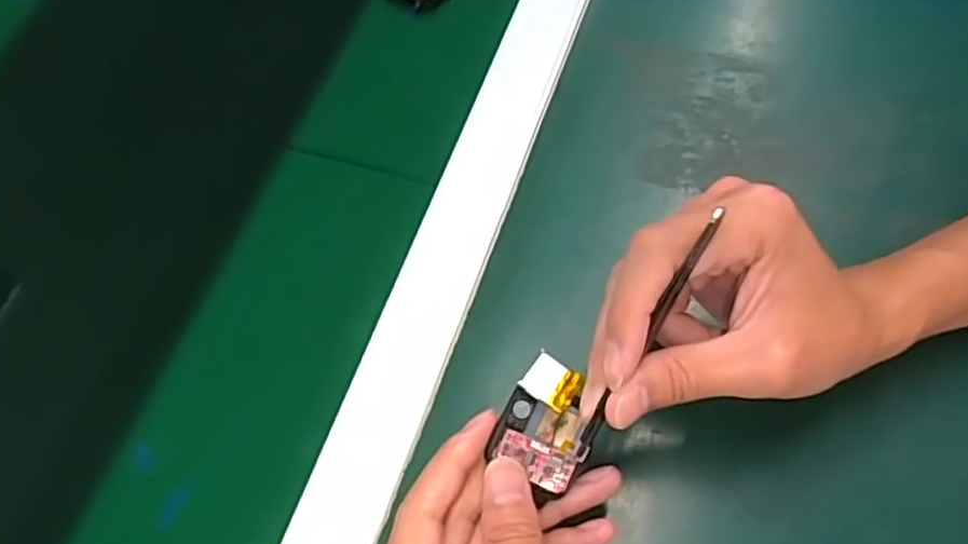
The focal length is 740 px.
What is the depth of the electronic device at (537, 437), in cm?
29.7
